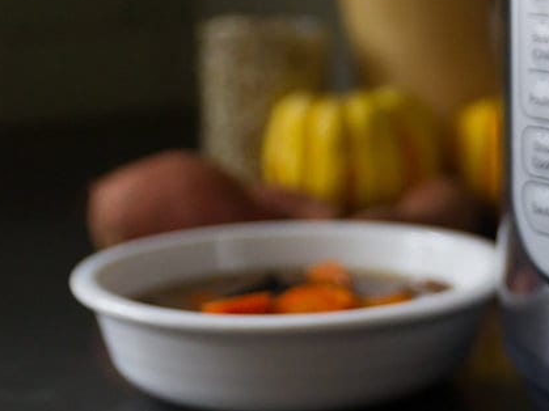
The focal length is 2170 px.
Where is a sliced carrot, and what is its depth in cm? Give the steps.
Position in the image: (315, 299)
Edges: (273, 304), (357, 297)
Size in the image = √((357 − 273)² + (304 − 297)²) = 84 px
Real size ≈ 3.5 cm
Depth = focal length × real size ÷ size in the image = 2170 × 3.5 ÷ 84 = 90.4 cm
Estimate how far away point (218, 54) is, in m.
1.34
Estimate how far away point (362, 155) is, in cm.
119.8
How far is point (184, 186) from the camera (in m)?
1.11
